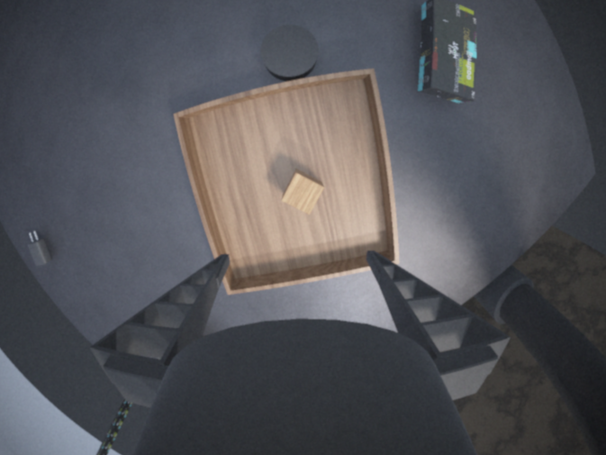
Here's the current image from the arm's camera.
1. what is distance of the box at (447, 50) to the camera
Measure in cm.
20.1cm
2. Estimate how far from the lens the tray at (261, 163) is. Measure in cm.
27.0cm
3. what is distance of the plug at (39, 250) to the camera
Measure in cm.
28.4cm
4. Estimate how far from the lens the cube at (303, 191) is. Measure in cm.
25.0cm
5. I need to know: is pixel (453, 243) over 20cm from the camera? Reply YES or NO.
YES
6. Depth to pixel (104, 392), please. Measure in cm.
159.0cm
7. For this image, determine the depth of pixel (479, 83). Measure in cm.
23.9cm
8. Would you say pixel (268, 11) or pixel (162, 120) is farther from the camera?
pixel (162, 120)
